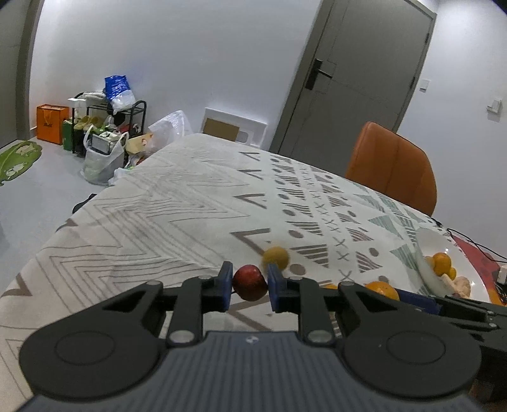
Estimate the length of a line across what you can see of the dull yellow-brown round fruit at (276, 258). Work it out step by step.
Real size ≈ 2.5 cm
Edge pixels: (262, 257), (289, 259)
Apparent size = √((289 - 262)² + (259 - 257)²) = 27 px
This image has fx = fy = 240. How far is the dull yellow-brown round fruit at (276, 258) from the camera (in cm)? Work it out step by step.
Distance = focal length × real size / apparent size = 240 × 2.5 / 27 = 22.2 cm
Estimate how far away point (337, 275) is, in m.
0.24
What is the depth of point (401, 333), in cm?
5.3
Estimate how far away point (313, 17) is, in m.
1.15
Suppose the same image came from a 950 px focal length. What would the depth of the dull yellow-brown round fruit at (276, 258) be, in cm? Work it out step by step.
Distance = focal length × real size / apparent size = 950 × 2.5 / 27 = 88.0 cm
